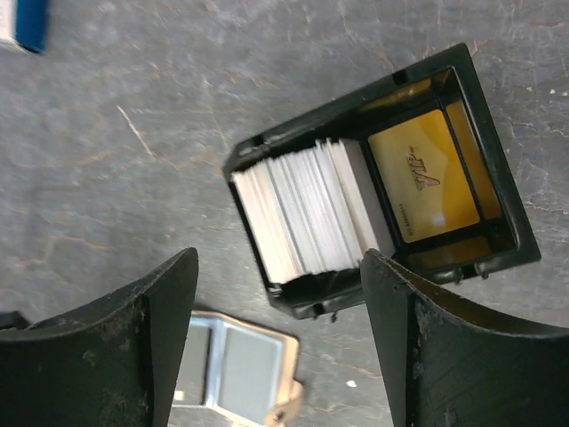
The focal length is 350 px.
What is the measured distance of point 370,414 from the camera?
0.299m

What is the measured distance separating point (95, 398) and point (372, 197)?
20.8cm

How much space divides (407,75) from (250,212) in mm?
134

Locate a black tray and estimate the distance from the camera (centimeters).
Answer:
(351, 99), 19.9 centimeters

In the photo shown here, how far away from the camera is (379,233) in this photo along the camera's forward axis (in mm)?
234

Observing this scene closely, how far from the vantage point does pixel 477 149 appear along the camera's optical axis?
185 mm

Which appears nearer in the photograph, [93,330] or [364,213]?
[93,330]

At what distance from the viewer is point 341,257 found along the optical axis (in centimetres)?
23.4

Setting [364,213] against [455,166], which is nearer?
[364,213]

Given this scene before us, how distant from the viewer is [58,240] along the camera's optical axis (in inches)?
15.70

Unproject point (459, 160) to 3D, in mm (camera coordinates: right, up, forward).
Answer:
(125, 38, 245)

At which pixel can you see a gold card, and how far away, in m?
(427, 178), 0.254 m

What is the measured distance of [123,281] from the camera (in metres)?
0.373

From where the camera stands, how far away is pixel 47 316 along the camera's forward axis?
1.376ft

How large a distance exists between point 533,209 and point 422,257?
0.295ft

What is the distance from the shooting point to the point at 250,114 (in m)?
0.303

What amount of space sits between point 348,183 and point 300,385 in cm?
20.0

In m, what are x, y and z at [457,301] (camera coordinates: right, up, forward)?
(0.045, -0.022, 0.088)

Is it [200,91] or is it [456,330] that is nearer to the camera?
[456,330]
